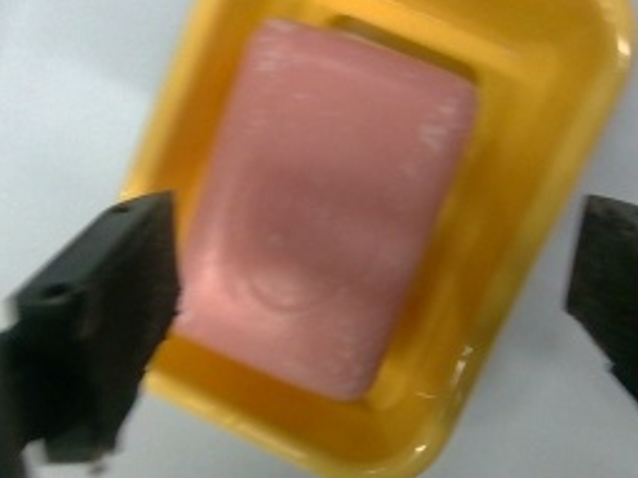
Operator: Give me the width of the pink soap bar, please. [mm]
Robot: around 50 millimeters
Operator: How far back from the lens is the pink soap bar, in mm?
Robot: around 115 millimeters
Operator: how long the pink soap bar is, in mm?
Robot: around 76 millimeters
